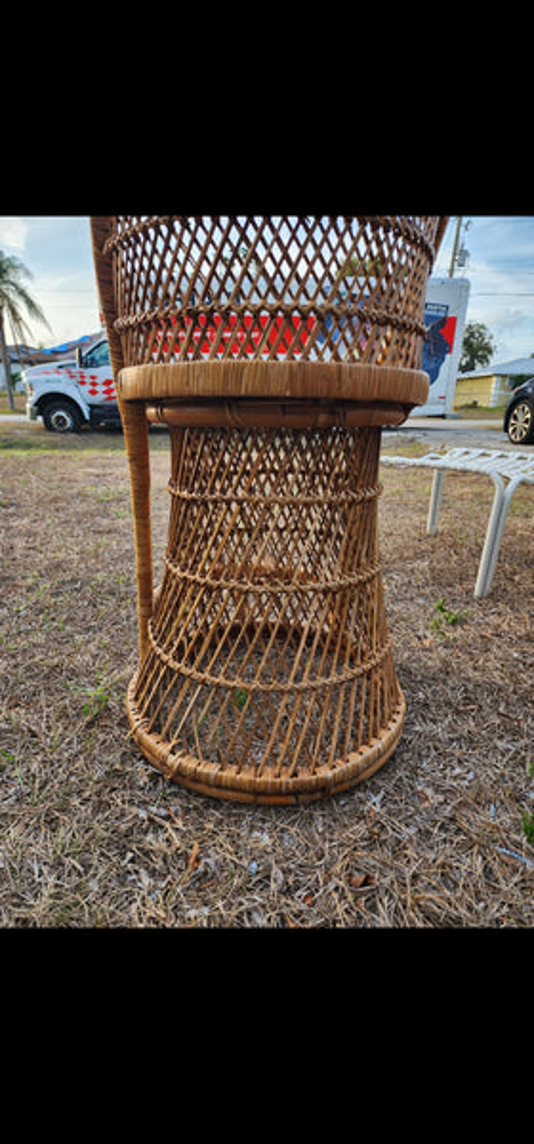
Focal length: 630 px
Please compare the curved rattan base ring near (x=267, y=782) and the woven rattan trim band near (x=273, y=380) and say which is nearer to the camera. the woven rattan trim band
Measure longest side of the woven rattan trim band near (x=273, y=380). around 45.8 centimeters
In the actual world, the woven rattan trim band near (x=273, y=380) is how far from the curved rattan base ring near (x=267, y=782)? around 67.4 centimeters
